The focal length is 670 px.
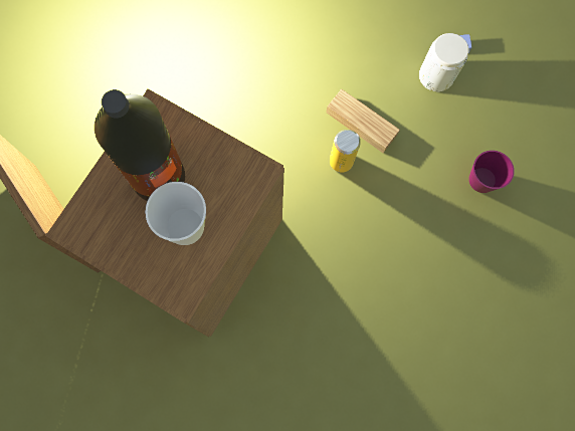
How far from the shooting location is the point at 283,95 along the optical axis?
1519 millimetres

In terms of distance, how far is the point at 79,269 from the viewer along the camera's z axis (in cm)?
141.9

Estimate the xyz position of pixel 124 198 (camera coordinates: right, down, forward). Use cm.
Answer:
(-26.3, -2.8, 107.0)

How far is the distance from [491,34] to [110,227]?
39.66 inches

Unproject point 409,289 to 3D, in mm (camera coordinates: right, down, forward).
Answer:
(255, 155, 1423)

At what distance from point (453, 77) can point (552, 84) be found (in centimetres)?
24.8

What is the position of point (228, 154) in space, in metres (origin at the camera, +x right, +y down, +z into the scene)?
(-0.096, -0.100, 1.090)

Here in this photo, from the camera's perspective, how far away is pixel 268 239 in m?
1.42

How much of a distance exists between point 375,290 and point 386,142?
32.0 centimetres

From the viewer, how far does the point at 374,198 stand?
1.47 metres

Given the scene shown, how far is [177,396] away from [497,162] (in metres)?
0.83

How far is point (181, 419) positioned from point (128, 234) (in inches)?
19.05

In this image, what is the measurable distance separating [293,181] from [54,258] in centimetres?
54.1

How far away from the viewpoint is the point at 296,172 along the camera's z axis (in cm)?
147.7

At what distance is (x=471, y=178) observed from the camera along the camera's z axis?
1437 mm

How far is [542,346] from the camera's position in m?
1.40

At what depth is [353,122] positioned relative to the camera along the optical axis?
146.8cm

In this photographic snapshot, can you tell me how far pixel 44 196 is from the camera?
130.1 centimetres
